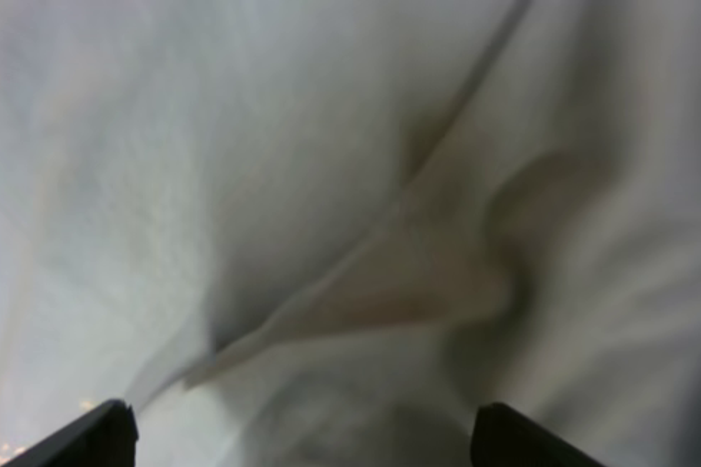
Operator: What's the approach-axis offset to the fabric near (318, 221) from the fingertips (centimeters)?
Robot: 4cm.
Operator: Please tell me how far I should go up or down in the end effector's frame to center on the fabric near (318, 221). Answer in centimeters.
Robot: 3cm up.
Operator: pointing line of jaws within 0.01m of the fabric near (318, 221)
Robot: Nope.
